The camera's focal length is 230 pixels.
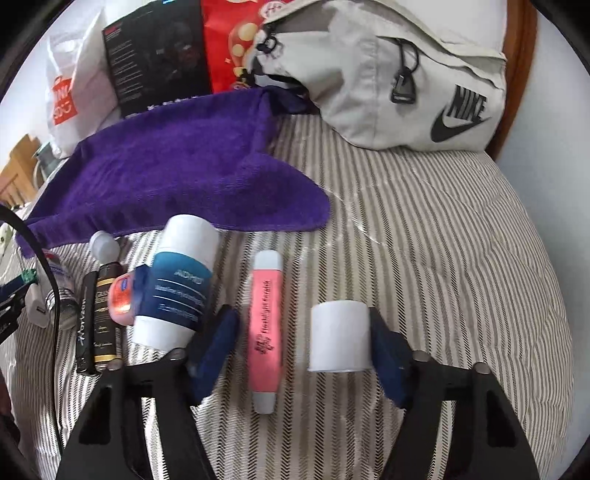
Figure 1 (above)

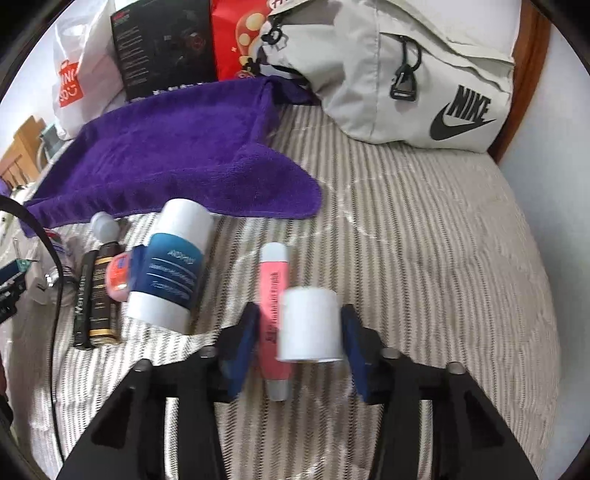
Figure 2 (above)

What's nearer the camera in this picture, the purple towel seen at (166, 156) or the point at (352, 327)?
The point at (352, 327)
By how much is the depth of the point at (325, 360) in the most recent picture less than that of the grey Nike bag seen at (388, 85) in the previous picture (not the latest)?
2.3 inches
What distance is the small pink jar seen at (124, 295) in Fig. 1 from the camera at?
About 4.1 inches
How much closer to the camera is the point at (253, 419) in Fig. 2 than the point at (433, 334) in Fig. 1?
0.8 inches
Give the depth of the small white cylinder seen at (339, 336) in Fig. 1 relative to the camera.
About 3.7 inches
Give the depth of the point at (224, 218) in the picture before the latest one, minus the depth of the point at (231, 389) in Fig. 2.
3.1 inches
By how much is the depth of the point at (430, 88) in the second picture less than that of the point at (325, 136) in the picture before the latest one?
3.2 inches
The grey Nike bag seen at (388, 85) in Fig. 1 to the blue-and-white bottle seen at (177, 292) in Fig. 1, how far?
About 8.8 inches
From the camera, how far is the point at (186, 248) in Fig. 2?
About 4.4 inches
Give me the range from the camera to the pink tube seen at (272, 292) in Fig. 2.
About 4.7 inches
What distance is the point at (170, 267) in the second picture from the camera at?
About 4.0 inches
